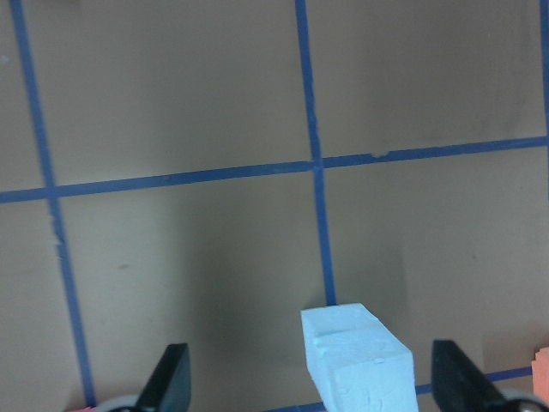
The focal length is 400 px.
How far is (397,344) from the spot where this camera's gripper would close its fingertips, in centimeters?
16.5

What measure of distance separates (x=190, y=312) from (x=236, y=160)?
15.0 centimetres

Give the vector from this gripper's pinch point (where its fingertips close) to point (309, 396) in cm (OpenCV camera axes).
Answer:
(2.0, 13.3, 24.1)

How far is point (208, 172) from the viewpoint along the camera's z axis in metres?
0.37

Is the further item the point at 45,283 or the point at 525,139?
the point at 525,139

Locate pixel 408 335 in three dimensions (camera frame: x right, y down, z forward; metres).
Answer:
(0.135, 0.131, 0.408)

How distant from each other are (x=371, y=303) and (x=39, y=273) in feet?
1.03

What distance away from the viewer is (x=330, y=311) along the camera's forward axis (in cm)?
37.7

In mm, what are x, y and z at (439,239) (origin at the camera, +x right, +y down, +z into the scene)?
(164, 32, 401)

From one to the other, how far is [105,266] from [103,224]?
0.04 metres

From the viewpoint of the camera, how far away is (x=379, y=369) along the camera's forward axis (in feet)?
0.92

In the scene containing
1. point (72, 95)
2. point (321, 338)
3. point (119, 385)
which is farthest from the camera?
point (119, 385)

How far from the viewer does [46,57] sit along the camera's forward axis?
1.122 feet

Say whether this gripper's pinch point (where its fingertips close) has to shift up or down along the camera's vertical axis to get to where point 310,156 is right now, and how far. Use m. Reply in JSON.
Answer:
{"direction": "up", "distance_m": 0.106}

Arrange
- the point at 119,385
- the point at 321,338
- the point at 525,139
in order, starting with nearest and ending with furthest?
1. the point at 321,338
2. the point at 119,385
3. the point at 525,139

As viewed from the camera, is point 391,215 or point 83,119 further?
point 391,215

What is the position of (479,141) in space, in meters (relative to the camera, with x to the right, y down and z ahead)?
(0.203, -0.066, 0.397)

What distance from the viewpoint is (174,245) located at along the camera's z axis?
1.214 ft

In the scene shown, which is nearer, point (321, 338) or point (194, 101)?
point (321, 338)

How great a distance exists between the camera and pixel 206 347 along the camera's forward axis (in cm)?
38.3

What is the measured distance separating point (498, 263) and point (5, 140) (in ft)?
1.59

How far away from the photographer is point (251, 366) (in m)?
0.39

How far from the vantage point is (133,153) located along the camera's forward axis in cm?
35.8

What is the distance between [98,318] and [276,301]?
0.546 ft

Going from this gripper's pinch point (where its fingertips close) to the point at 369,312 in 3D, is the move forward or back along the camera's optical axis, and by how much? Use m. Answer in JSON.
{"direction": "forward", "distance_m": 0.203}

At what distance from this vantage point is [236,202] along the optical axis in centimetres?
37.3

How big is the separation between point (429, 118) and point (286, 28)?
0.530ft
